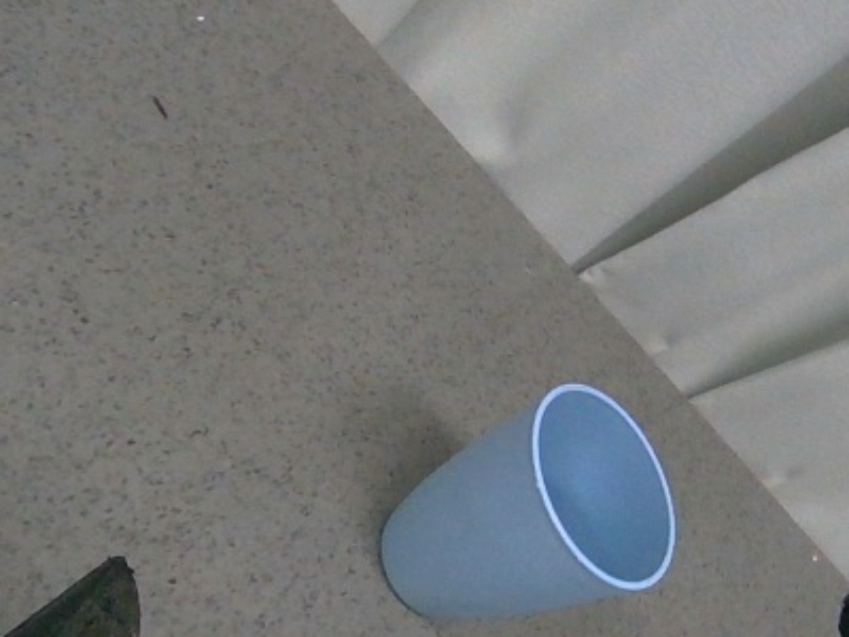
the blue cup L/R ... right
